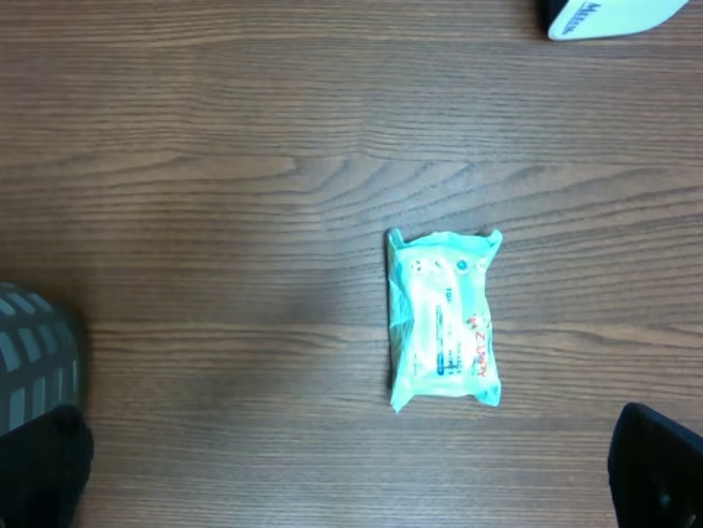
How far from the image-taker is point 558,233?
36.8 centimetres

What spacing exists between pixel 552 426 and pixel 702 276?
16.2cm

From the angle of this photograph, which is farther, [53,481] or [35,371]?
[35,371]

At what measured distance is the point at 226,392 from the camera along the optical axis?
13.70 inches

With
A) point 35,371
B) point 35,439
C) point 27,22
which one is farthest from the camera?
point 27,22

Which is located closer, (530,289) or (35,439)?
(35,439)

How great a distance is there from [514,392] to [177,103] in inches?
13.03

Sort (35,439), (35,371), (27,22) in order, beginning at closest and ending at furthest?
(35,439)
(35,371)
(27,22)

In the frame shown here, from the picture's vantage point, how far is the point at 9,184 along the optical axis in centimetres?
33.1

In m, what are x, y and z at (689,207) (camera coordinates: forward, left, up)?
(0.376, -0.257, 0.043)

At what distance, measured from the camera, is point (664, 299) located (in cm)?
37.6

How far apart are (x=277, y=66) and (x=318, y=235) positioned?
128 millimetres

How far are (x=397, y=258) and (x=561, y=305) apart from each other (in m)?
0.135

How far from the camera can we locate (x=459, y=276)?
336 millimetres

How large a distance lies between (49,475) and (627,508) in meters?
0.104

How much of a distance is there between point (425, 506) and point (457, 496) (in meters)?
0.026

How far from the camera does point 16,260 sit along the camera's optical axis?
1.092ft

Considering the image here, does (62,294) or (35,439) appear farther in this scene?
(62,294)

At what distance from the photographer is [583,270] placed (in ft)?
1.213

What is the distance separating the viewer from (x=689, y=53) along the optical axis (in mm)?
374

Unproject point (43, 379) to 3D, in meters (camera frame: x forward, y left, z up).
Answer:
(0.246, 0.167, -0.062)

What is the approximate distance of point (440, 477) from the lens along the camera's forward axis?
364 millimetres

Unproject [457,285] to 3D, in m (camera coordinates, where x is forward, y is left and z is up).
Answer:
(0.336, -0.073, -0.015)
